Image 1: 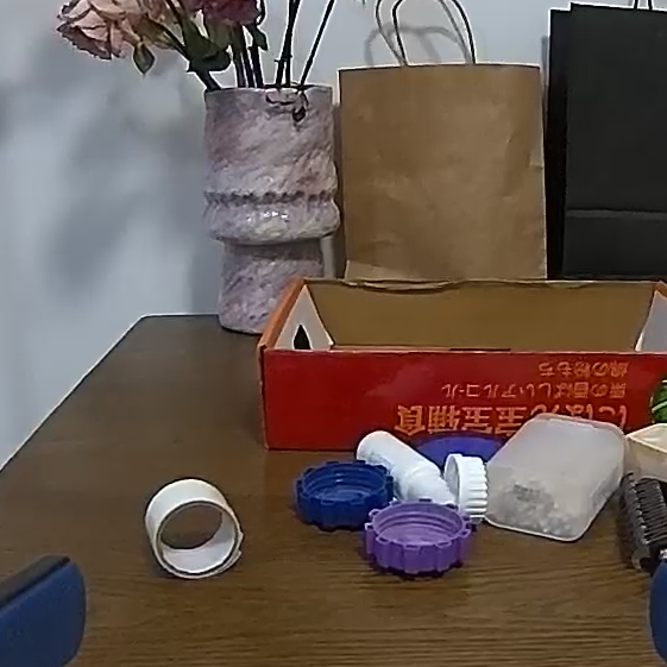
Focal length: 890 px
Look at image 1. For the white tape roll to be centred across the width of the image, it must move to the right.
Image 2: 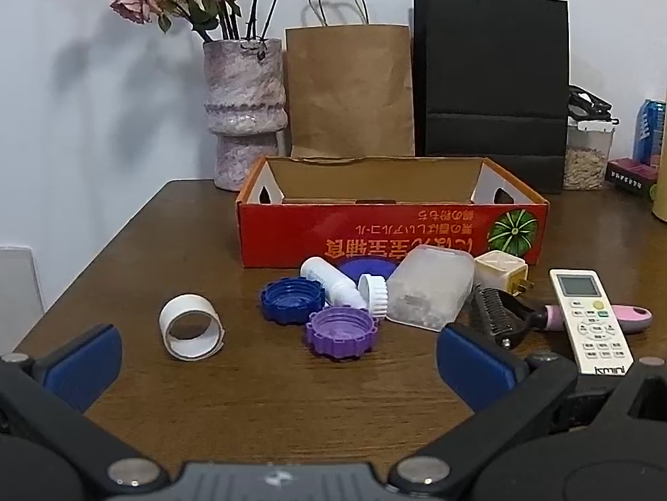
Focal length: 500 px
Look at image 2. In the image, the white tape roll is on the left.
